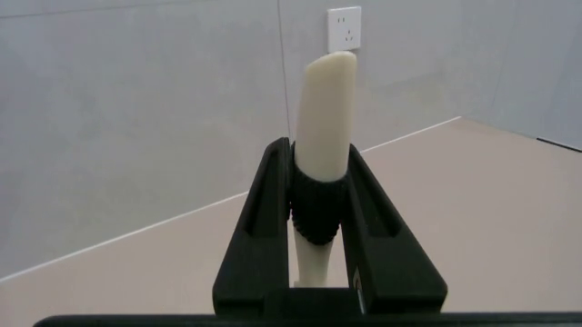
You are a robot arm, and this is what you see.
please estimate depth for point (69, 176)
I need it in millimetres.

approximately 445 millimetres

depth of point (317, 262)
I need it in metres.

approximately 0.113 metres

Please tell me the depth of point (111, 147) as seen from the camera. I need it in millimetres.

approximately 454 millimetres

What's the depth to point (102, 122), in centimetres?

approximately 43.2 centimetres

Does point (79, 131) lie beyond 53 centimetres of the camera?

no

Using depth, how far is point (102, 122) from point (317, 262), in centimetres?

approximately 44.1 centimetres

